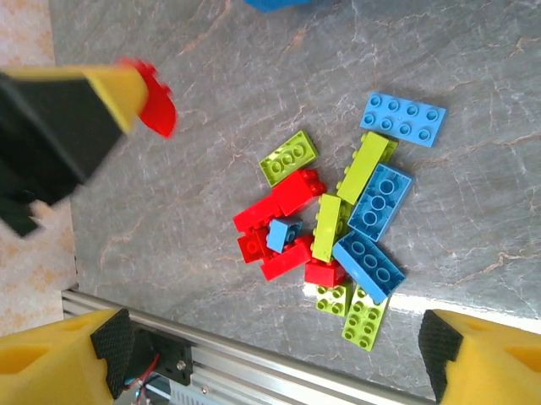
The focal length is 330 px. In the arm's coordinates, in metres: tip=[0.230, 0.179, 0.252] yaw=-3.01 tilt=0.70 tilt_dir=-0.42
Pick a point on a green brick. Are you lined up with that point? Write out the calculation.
Green brick: pixel (297, 152)
Spot straight below the gripper: (435, 216)
Offset right in the image ≈ -0.134 m
Offset up in the image ≈ 0.058 m
Image right, in the arm's axes = (cos(yaw), sin(yaw)) = (cos(-3.01), sin(-3.01)) = (-0.991, -0.131)
Image up, in the arm's axes = (-sin(yaw), cos(yaw)) = (0.131, -0.991)
Move = offset right * image right + offset up * image up = -0.134 * (-0.991, -0.131) + 0.058 * (0.131, -0.991) = (0.140, -0.040) m
New position = tip + move = (0.230, 0.179) + (0.140, -0.040) = (0.370, 0.139) m
Distance to move = sqrt(0.140^2 + (-0.040)^2) = 0.146 m
Lined up (within 0.02 m)? 0.146 >= 0.02, so no
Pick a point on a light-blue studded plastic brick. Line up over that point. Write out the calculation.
Light-blue studded plastic brick: pixel (397, 117)
Spot straight below the gripper: (435, 216)
Offset right in the image ≈ -0.029 m
Offset up in the image ≈ 0.085 m
Image right, in the arm's axes = (cos(yaw), sin(yaw)) = (cos(-3.01), sin(-3.01)) = (-0.991, -0.131)
Image up, in the arm's axes = (-sin(yaw), cos(yaw)) = (0.131, -0.991)
Move = offset right * image right + offset up * image up = -0.029 * (-0.991, -0.131) + 0.085 * (0.131, -0.991) = (0.040, -0.080) m
New position = tip + move = (0.230, 0.179) + (0.040, -0.080) = (0.270, 0.099) m
Distance to move = sqrt(0.040^2 + (-0.080)^2) = 0.089 m
Already lined up (within 0.02 m)? 0.089 >= 0.02, so no
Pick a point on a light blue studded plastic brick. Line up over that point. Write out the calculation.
Light blue studded plastic brick: pixel (356, 252)
Spot straight below the gripper: (435, 216)
Offset right in the image ≈ -0.061 m
Offset up in the image ≈ -0.035 m
Image right, in the arm's axes = (cos(yaw), sin(yaw)) = (cos(-3.01), sin(-3.01)) = (-0.991, -0.131)
Image up, in the arm's axes = (-sin(yaw), cos(yaw)) = (0.131, -0.991)
Move = offset right * image right + offset up * image up = -0.061 * (-0.991, -0.131) + (-0.035) * (0.131, -0.991) = (0.056, 0.043) m
New position = tip + move = (0.230, 0.179) + (0.056, 0.043) = (0.286, 0.222) m
Distance to move = sqrt(0.056^2 + 0.043^2) = 0.071 m
Already lined up (within 0.02 m)? 0.071 >= 0.02, so no
